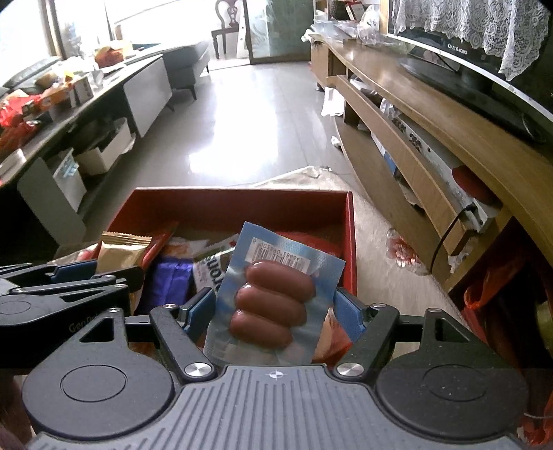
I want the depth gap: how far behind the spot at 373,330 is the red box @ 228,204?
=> Around 0.226 m deeper.
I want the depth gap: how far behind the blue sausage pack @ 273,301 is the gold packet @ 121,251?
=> Around 0.048 m deeper.
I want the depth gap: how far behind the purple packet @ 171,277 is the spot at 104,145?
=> Around 0.489 m deeper.
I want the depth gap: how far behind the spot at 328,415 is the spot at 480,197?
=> Around 0.237 m deeper.
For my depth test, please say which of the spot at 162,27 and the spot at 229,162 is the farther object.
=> The farther one is the spot at 162,27.
